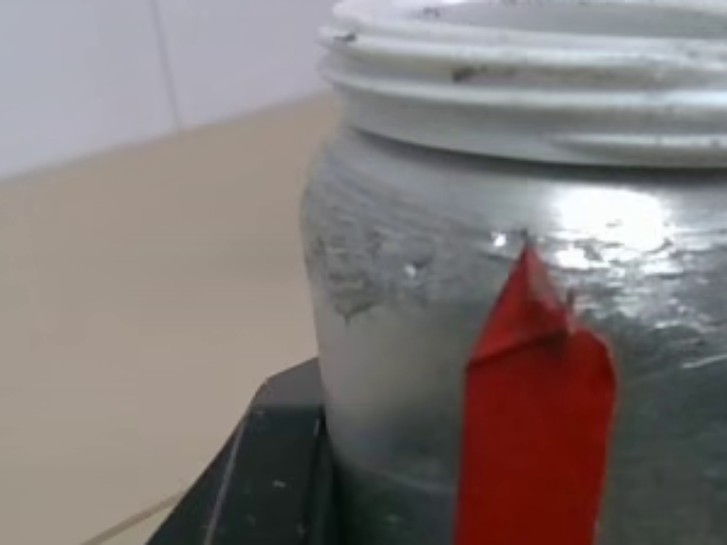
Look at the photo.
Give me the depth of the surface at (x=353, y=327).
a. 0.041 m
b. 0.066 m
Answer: b. 0.066 m
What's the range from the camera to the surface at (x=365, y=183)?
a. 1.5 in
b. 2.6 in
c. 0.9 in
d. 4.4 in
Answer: b. 2.6 in
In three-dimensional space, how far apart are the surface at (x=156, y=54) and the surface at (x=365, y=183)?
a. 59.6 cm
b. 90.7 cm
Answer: a. 59.6 cm
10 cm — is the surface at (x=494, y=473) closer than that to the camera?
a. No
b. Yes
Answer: b. Yes
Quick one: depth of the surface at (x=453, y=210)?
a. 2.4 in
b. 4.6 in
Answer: a. 2.4 in
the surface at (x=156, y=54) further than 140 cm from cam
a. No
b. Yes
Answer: a. No
